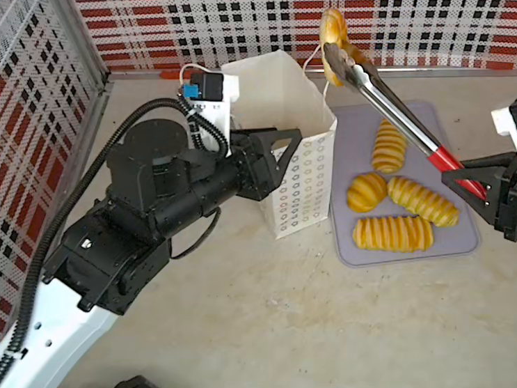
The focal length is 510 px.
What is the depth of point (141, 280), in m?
0.464
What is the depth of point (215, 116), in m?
0.559
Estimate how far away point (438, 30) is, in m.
1.214
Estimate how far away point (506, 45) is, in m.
1.225
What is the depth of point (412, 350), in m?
0.838
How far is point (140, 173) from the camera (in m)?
0.438
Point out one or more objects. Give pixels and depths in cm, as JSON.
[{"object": "long ridged bread loaf", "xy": [422, 202], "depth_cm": 95.3}, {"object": "round striped bun", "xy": [366, 190], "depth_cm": 97.8}, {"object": "bottom ridged bread loaf", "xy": [375, 234], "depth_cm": 91.9}]
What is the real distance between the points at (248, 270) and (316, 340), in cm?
17.2
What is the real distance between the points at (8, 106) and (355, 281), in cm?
70.0
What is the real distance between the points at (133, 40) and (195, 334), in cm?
69.4
